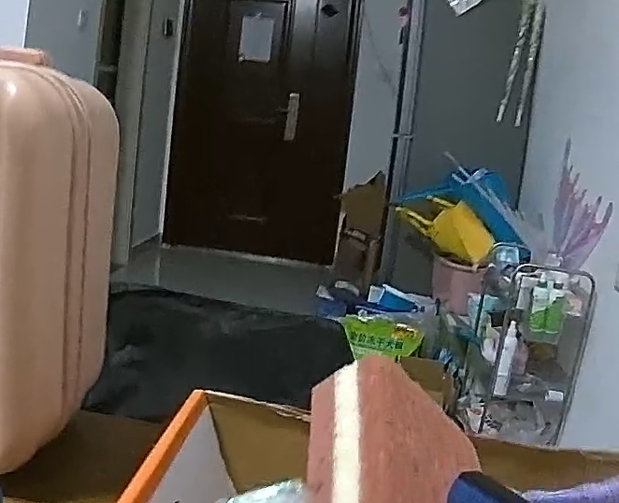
camera depth of point (189,472) = 1.1 feet
depth reading for point (426,157) = 9.4 feet
Euclidean point (102,219)–point (426,157) = 8.4 feet
point (287,208) minus point (587,115) depth = 8.6 feet
camera-to-point (102,219) distance = 1.4 feet
depth reading for point (520,248) = 7.3 feet
sensor-to-point (192,186) distance = 15.5 feet
